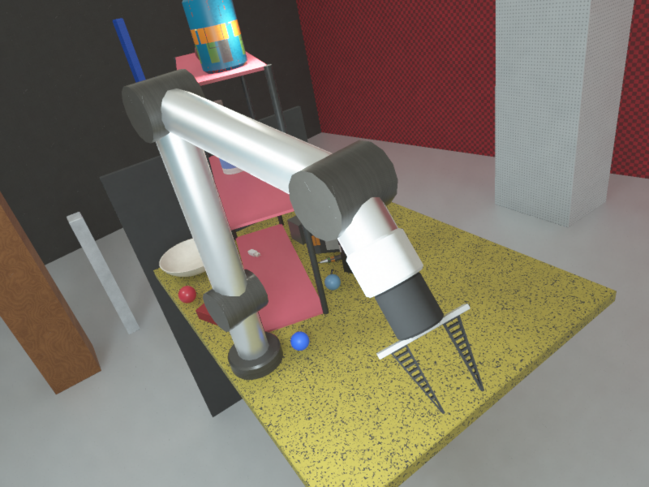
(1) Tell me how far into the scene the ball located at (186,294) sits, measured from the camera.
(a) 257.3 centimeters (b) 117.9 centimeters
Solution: b
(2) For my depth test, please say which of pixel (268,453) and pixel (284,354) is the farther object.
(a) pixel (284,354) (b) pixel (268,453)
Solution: b
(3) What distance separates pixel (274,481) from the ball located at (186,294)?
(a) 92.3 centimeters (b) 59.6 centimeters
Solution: a
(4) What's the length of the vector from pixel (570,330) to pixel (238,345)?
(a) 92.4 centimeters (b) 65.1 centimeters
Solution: b
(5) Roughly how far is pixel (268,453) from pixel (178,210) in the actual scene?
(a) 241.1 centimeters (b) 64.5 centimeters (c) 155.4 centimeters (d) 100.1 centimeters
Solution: d
